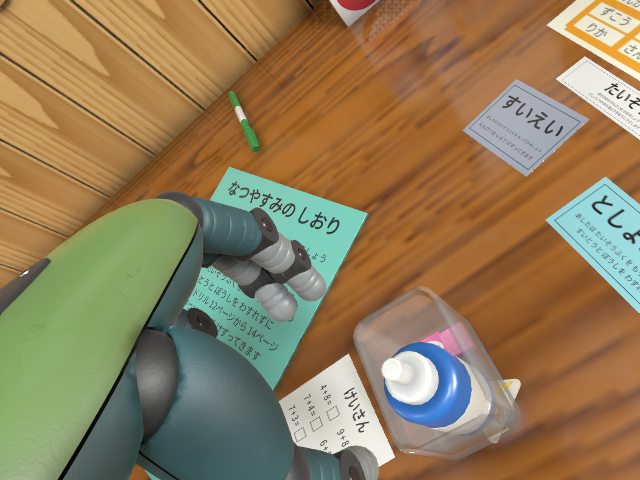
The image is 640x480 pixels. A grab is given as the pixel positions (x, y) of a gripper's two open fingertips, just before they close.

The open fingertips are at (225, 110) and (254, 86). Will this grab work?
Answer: No

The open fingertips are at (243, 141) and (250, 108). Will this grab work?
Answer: No

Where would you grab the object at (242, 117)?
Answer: [[236, 128], [253, 112]]

